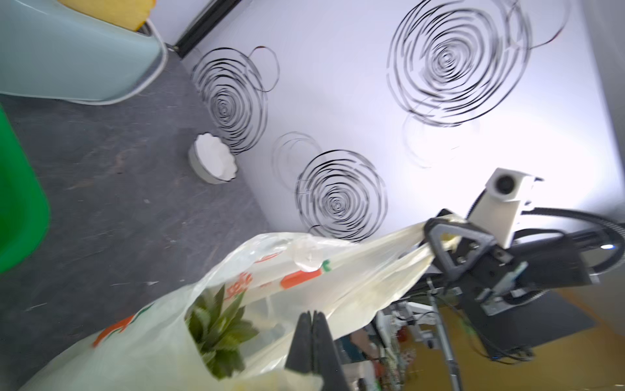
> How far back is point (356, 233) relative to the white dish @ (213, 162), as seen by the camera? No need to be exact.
0.18 meters more distance.
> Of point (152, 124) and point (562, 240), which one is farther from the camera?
Farther: point (152, 124)
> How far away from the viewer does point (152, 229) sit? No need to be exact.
It's 0.43 meters away.
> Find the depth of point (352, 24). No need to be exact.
Roughly 0.61 meters from the viewpoint.
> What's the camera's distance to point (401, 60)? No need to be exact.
Depth: 0.61 meters.
